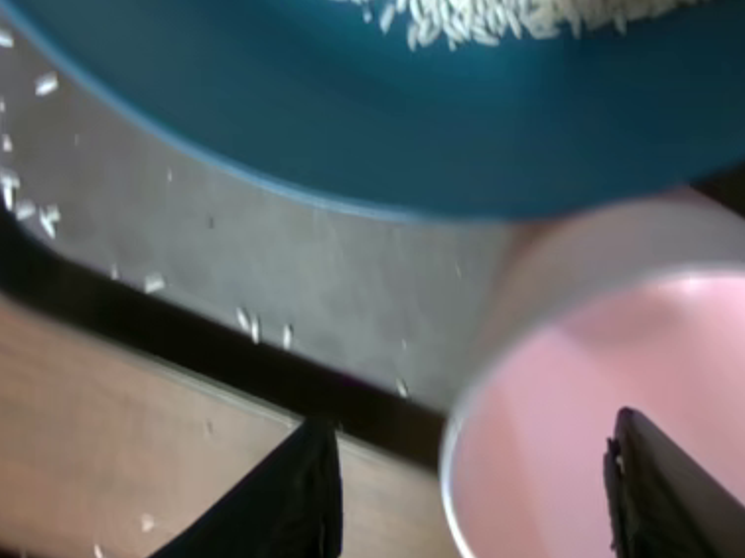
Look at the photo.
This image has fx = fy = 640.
[request] The pink cup at [663, 316], left of the hand or right of it?
[reply] right
[request] For this image, determine the depth of the pink cup at [663, 316]. Use centimeters. Number only.
[reply] 17.2
